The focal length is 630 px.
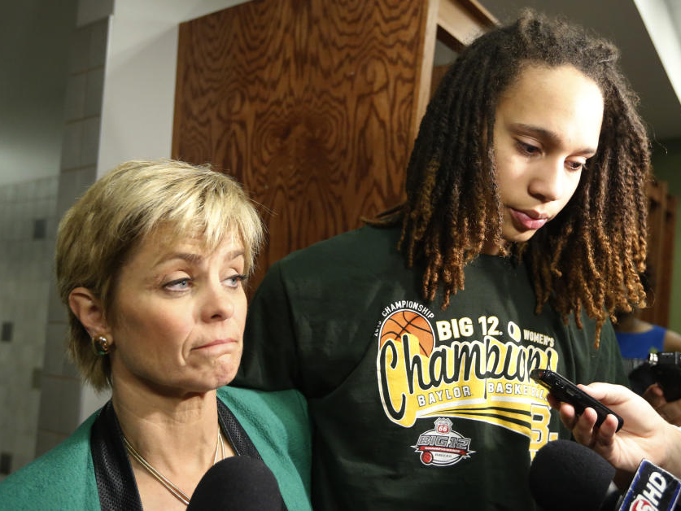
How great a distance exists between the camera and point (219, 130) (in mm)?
1746

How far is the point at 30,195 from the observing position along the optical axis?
220 inches

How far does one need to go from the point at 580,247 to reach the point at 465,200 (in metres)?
0.26

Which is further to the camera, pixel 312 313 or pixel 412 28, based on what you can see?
pixel 412 28

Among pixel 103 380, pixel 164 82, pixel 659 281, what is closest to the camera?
pixel 103 380

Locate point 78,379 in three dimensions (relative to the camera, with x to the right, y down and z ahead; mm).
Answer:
(-820, 388, 1979)

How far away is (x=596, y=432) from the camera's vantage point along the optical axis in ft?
2.79

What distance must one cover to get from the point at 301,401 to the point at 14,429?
492 cm

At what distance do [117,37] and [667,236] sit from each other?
3.99 m

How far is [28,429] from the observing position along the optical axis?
4.98 meters

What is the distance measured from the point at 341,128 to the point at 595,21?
1.95 meters

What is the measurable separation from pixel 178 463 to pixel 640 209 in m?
0.93

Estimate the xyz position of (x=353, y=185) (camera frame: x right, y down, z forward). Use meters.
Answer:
(0.03, -0.16, 1.45)

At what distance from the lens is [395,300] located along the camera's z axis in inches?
40.9

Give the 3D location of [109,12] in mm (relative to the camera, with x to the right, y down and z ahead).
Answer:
(-741, -779, 2027)

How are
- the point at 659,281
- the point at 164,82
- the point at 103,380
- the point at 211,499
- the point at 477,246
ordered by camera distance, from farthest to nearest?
the point at 659,281
the point at 164,82
the point at 477,246
the point at 103,380
the point at 211,499

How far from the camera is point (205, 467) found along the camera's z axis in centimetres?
85

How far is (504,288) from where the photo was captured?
1122 millimetres

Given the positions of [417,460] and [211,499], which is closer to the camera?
[211,499]

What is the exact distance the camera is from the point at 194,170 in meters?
0.88

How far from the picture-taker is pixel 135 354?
80cm

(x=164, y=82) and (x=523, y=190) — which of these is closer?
(x=523, y=190)

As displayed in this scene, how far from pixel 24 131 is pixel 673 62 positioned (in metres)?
4.28
